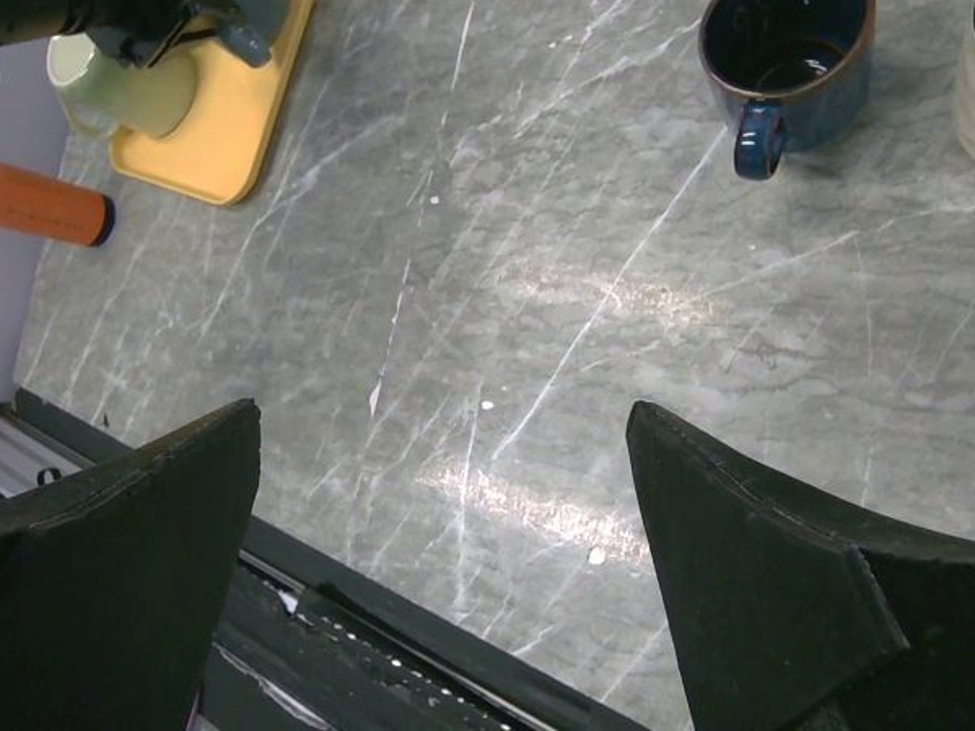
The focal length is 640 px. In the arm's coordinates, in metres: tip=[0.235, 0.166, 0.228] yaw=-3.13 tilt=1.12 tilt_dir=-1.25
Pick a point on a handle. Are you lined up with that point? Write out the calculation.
Handle: pixel (764, 129)
Where the gripper would land if lowered straight down: (683, 428)
Offset right in the picture ≈ 0.055 m
Offset up in the picture ≈ 0.119 m
Picture right, in the arm's axes = (cos(yaw), sin(yaw)) = (cos(-3.13), sin(-3.13)) = (-1.000, -0.012)
Picture up, in the arm's axes = (-sin(yaw), cos(yaw)) = (0.012, -1.000)
Move = offset right × picture right + offset up × picture up = 0.055 × (-1.000, -0.012) + 0.119 × (0.012, -1.000) = (-0.054, -0.120) m
New position = tip + move = (0.235, 0.166) + (-0.054, -0.120) = (0.181, 0.046) m
Distance to move = √((-0.054)² + (-0.120)²) = 0.132 m
Lined up (within 0.02 m)? 0.132 ≥ 0.02, so no
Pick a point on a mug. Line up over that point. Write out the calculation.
Mug: pixel (788, 26)
Where the gripper would land if lowered straight down: (683, 428)
Offset right in the picture ≈ 0.065 m
Offset up in the picture ≈ 0.181 m
Picture right, in the arm's axes = (cos(yaw), sin(yaw)) = (cos(-3.13), sin(-3.13)) = (-1.000, -0.012)
Picture up, in the arm's axes = (-sin(yaw), cos(yaw)) = (0.012, -1.000)
Move = offset right × picture right + offset up × picture up = 0.065 × (-1.000, -0.012) + 0.181 × (0.012, -1.000) = (-0.063, -0.182) m
New position = tip + move = (0.235, 0.166) + (-0.063, -0.182) = (0.172, -0.016) m
Distance to move = √((-0.063)² + (-0.182)²) = 0.193 m
Lined up already (within 0.02 m)? 0.193 ≥ 0.02, so no
